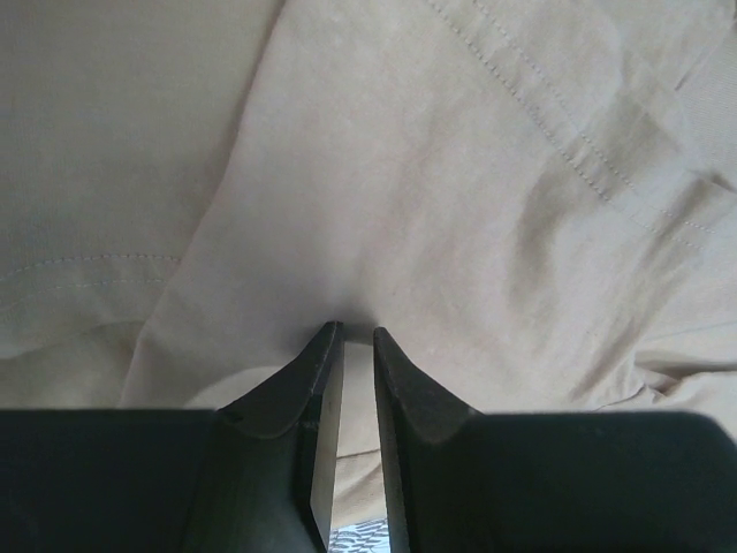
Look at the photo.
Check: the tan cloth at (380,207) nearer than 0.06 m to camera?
no

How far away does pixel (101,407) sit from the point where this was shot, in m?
0.140 m

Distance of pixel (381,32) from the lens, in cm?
11.1 cm

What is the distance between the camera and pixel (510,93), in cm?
12.9 cm

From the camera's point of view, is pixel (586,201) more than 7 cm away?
yes

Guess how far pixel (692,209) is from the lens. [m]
0.166 m

